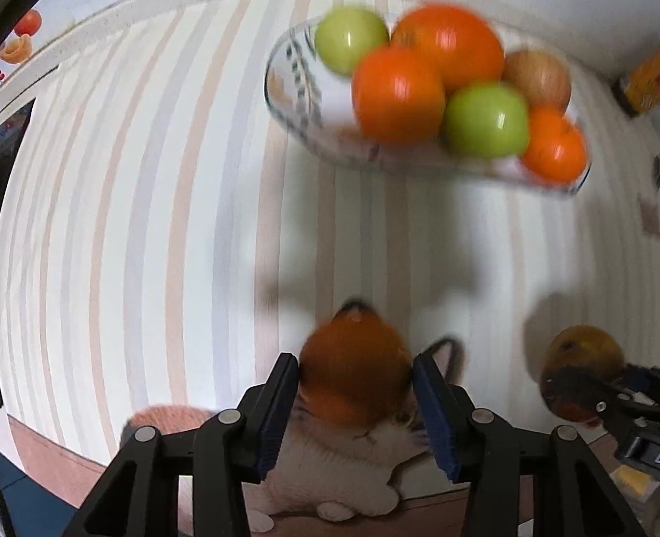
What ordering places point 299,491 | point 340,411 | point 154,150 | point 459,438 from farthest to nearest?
point 154,150
point 299,491
point 340,411
point 459,438

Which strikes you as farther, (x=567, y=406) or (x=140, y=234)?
(x=140, y=234)

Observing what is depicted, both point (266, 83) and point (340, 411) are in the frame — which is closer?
point (340, 411)

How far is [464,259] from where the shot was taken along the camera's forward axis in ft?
0.600

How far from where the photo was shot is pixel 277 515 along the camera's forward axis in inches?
6.24

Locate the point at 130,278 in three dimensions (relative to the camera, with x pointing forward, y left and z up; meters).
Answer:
(0.173, 0.140, -0.005)

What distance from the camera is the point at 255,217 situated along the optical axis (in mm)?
180

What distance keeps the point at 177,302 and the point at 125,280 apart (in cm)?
4.8

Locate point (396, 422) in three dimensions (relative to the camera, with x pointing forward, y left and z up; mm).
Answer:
(170, -42, -100)

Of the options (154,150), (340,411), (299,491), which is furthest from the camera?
(154,150)

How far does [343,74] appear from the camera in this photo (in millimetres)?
170

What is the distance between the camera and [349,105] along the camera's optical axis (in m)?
0.182

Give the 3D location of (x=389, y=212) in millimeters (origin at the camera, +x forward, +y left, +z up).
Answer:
(184, -38, 36)

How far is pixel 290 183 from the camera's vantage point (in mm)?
183

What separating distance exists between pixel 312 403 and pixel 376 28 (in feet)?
0.688

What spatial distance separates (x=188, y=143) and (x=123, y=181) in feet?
0.197

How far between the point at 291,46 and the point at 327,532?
386mm

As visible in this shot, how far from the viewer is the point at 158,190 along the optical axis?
0.179 m

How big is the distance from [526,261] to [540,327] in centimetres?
5.3

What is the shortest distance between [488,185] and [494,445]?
186 mm

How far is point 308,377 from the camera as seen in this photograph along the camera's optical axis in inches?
4.23

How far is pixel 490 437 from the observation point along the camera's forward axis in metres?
0.059

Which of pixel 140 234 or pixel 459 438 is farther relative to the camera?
pixel 140 234
